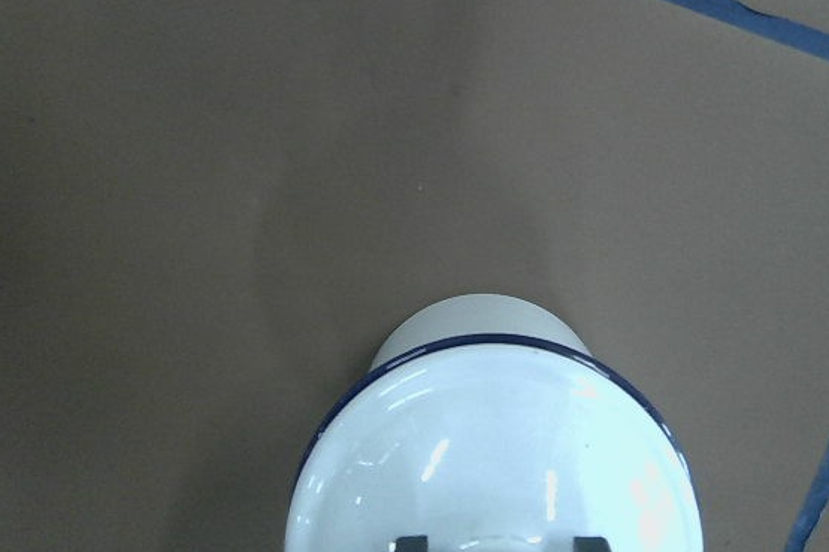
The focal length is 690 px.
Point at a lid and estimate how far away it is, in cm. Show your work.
Location: (498, 469)
Endpoints: (311, 449), (677, 449)
Apparent size = 677 - 311 = 366 px
True size ≈ 9.6 cm
Distance from the camera = focal length · true size / apparent size = 690 · 9.6 / 366 = 18.1 cm
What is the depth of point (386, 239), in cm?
27.8
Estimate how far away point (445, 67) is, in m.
0.274
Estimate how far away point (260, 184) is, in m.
0.277
